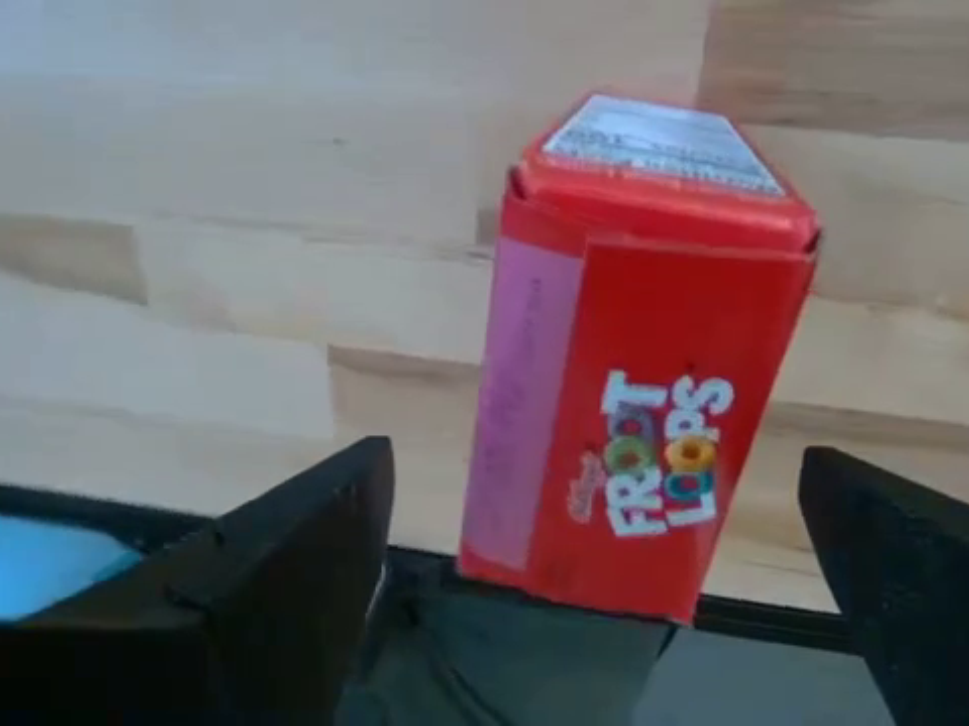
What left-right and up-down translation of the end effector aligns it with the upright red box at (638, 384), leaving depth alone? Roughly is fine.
right 0cm / up 2cm
